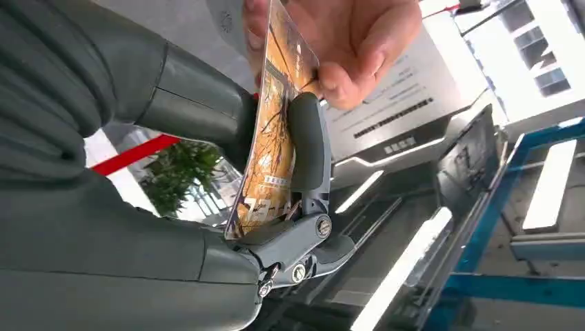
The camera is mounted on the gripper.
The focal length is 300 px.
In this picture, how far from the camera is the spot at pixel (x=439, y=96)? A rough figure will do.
approx. 5.2 meters
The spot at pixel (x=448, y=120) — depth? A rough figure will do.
approx. 5.3 meters
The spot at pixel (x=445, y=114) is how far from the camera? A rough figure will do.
approx. 5.3 meters
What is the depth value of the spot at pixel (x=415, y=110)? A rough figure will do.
approx. 5.6 meters
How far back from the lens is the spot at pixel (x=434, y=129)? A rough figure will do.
approx. 5.5 meters
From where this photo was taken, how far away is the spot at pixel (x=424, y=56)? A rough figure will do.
approx. 5.1 meters
